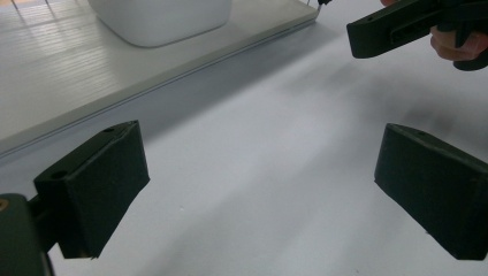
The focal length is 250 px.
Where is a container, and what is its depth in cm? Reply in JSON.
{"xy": [161, 17], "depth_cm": 19.9}
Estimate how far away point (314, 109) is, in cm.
22.3
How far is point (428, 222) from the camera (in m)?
0.079
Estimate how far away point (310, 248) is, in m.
0.146
